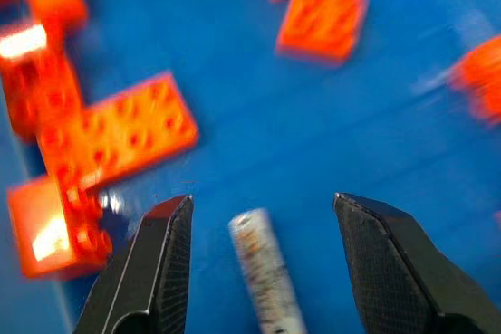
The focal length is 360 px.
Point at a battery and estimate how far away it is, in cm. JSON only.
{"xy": [255, 243], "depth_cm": 12.8}
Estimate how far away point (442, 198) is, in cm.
14.5
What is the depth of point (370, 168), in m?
0.150
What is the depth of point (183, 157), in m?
0.150
